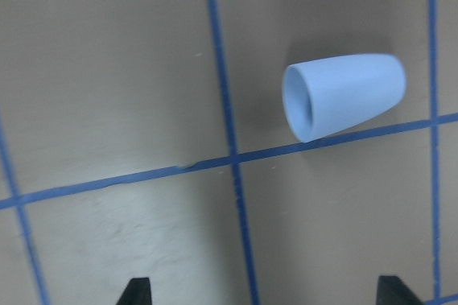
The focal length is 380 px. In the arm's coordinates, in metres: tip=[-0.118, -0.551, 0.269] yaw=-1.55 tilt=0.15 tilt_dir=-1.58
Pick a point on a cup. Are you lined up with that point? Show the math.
Cup: pixel (331, 94)
Where the gripper would land: (216, 176)
Error right in the picture ~ 0.105 m
Error up in the picture ~ 0.085 m
Picture right, in the arm's axes = (cos(yaw), sin(yaw)) = (cos(-1.55), sin(-1.55)) = (0.021, -1.000)
Picture up, in the arm's axes = (-sin(yaw), cos(yaw)) = (1.000, 0.021)
Move = error right * picture right + error up * picture up = 0.105 * (0.021, -1.000) + 0.085 * (1.000, 0.021) = (0.087, -0.103) m
Target = tip + move = (-0.118, -0.551) + (0.087, -0.103) = (-0.031, -0.654) m
Length of the move = sqrt(0.087**2 + (-0.103)**2) = 0.135 m
Lined up (within 0.02 m)? 0.135 >= 0.02, so no
